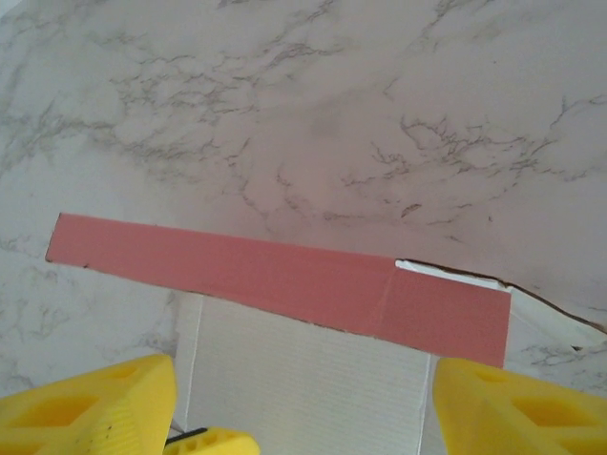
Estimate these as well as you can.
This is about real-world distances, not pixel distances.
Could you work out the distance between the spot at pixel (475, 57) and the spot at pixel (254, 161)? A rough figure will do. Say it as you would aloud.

Eighteen centimetres

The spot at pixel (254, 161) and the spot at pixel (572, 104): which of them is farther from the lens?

The spot at pixel (254, 161)

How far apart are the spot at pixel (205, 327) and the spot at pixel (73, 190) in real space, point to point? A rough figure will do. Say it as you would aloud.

Twenty-four centimetres

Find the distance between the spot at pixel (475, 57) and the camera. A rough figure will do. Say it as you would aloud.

Twenty-four centimetres

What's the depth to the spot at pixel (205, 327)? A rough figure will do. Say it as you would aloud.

Thirty-two centimetres

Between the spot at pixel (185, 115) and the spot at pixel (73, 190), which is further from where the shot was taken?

The spot at pixel (73, 190)

